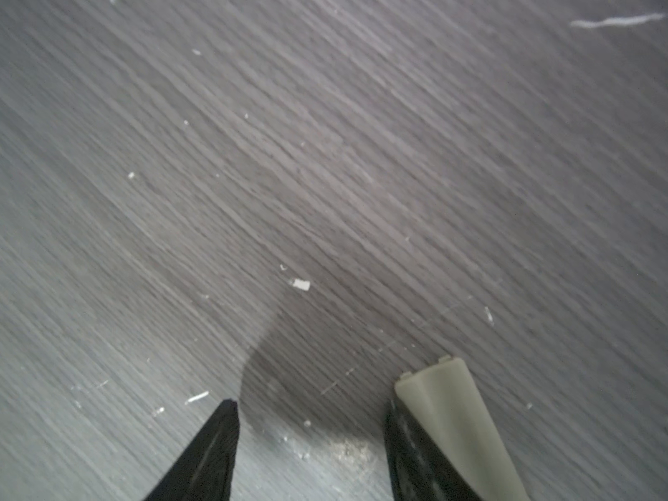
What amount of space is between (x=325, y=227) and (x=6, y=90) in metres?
0.13

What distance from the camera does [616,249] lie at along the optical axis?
0.09m

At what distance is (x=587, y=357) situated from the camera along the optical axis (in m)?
0.09

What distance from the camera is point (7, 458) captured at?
10.9 centimetres

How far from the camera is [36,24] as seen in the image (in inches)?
3.75

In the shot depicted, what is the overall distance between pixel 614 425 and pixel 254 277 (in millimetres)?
123

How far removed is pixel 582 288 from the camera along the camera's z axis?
0.09 metres

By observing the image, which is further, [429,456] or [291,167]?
[291,167]

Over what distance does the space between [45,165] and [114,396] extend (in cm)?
8.8

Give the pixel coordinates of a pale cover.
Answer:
(446,407)

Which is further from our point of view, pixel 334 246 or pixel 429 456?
pixel 334 246

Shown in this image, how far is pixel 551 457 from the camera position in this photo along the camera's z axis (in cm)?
9.6

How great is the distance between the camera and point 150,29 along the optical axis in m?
0.09

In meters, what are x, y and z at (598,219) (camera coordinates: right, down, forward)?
(0.078, -0.009, 0.090)

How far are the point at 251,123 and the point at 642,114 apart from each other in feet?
0.38

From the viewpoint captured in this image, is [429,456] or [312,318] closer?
[429,456]

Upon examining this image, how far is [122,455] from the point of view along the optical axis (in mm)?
105

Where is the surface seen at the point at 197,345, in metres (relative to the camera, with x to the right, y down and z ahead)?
(-0.051, 0.033, 0.100)
